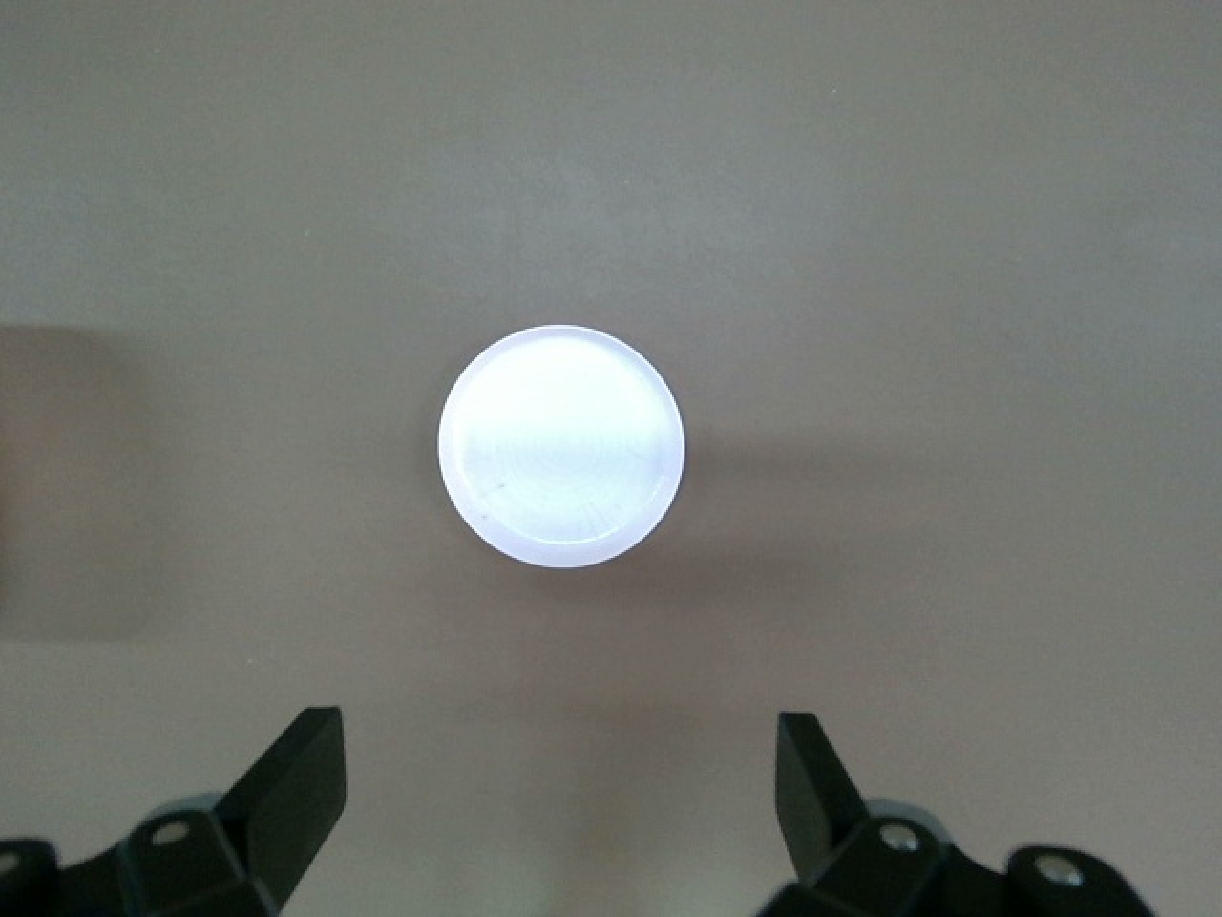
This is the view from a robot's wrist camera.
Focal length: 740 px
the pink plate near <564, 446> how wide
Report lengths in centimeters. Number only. 18.8
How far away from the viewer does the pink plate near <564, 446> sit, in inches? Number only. 22.5
